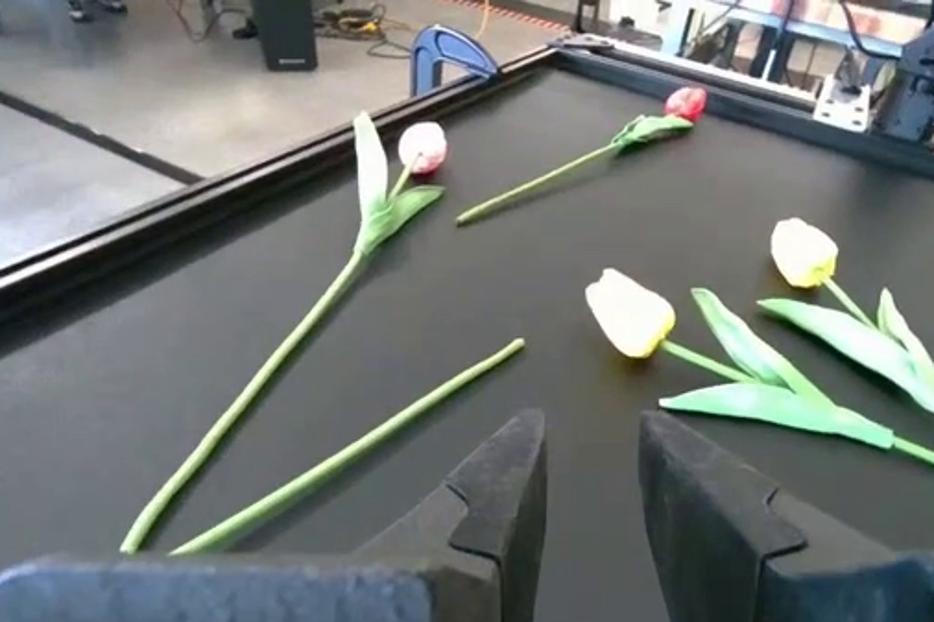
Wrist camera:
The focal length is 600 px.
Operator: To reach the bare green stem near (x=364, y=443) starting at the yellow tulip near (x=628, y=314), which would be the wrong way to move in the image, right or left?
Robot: right
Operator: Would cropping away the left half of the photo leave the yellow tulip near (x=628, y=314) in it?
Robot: yes
